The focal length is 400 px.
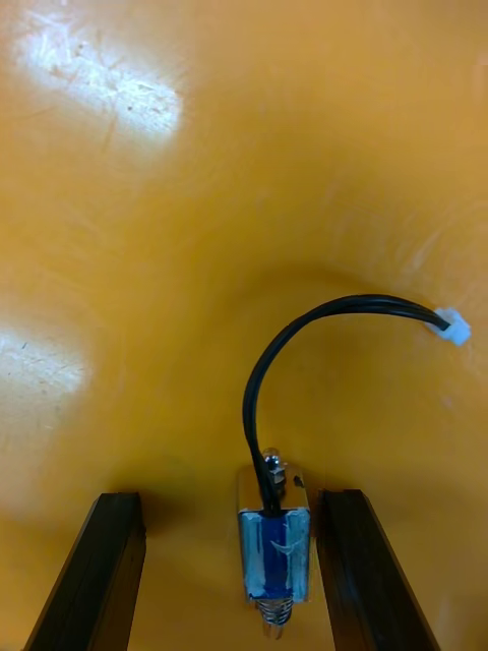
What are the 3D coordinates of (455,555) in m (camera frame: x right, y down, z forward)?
(0.059, 0.064, 0.106)

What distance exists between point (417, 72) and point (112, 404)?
0.296 feet

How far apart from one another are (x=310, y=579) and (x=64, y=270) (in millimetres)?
103

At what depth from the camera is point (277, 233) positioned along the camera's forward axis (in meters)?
0.079

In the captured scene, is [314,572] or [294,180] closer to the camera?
[294,180]

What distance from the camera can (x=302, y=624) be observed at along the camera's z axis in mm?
115

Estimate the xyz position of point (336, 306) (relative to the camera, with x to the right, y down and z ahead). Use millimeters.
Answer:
(21, -2, 83)

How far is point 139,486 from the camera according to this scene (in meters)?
0.099

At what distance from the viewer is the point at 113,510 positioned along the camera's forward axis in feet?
0.295

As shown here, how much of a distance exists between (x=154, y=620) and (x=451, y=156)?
0.462 ft

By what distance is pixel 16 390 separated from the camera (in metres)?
0.090

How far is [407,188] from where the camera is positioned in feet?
0.250

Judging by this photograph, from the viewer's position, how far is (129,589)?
0.088 metres

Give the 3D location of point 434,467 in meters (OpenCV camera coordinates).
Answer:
(0.049, 0.037, 0.097)

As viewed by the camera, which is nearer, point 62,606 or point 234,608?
point 62,606

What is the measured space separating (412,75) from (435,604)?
133 mm

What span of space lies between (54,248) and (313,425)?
0.069 meters

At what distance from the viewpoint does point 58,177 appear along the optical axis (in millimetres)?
76

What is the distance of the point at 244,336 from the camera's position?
0.086 metres

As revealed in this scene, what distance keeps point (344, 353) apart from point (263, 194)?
38 millimetres

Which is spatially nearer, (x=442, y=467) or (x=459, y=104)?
(x=459, y=104)
